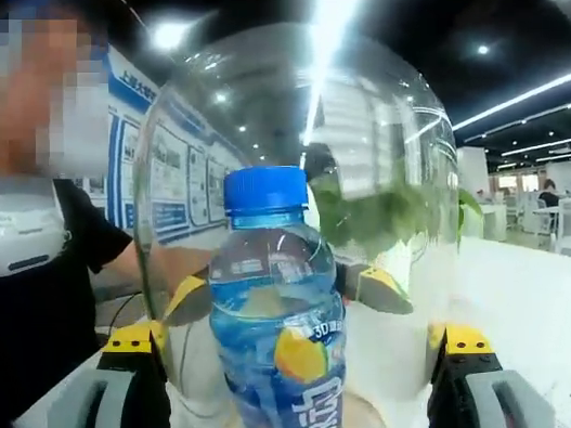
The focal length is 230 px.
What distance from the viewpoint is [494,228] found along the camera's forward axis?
2.829 meters

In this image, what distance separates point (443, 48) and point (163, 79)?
3396 mm

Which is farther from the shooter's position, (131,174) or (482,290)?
(131,174)

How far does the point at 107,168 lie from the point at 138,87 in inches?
38.44

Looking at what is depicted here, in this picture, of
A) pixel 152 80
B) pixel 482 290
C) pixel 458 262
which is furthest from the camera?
pixel 152 80

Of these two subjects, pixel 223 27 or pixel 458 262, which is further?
pixel 223 27

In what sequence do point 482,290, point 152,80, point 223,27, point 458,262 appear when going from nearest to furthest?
point 482,290
point 458,262
point 223,27
point 152,80

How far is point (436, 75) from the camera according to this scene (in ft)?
7.365

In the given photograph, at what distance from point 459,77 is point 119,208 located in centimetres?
430.6

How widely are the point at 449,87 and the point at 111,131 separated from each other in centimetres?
420.8

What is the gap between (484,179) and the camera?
165.02 inches

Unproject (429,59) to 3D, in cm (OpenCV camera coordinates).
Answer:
(177.5, -198.4, 198.0)

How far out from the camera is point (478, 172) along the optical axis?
167.31 inches

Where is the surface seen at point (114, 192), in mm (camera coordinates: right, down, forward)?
(-1467, -188, 1560)

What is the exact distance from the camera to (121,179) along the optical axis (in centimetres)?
166.7

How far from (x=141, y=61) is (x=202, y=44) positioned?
0.704 metres

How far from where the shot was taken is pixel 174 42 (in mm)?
1766

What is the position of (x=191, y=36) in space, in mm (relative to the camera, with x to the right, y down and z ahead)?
(-1044, -1892, 1756)

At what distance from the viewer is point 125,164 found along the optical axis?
171.3 cm

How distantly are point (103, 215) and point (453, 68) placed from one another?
4.169 metres

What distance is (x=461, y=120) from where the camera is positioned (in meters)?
3.175

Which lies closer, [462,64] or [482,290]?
[482,290]

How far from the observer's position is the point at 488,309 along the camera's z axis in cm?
26.9
